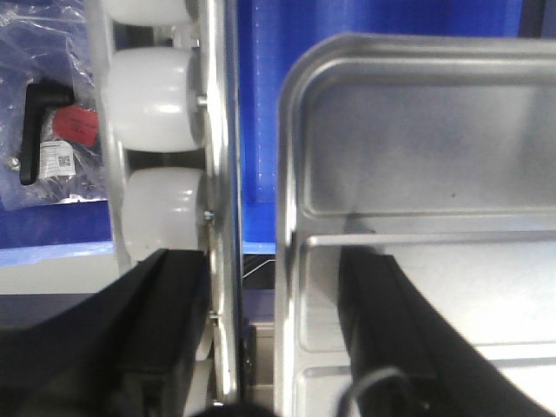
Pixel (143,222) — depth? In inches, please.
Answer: 5.1 in
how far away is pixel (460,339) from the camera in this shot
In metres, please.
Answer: 0.080 m
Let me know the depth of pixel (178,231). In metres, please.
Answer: 0.131 m
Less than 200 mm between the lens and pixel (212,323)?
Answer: yes
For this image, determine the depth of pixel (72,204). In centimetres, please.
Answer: 60.2 cm
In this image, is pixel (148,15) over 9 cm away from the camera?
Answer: yes
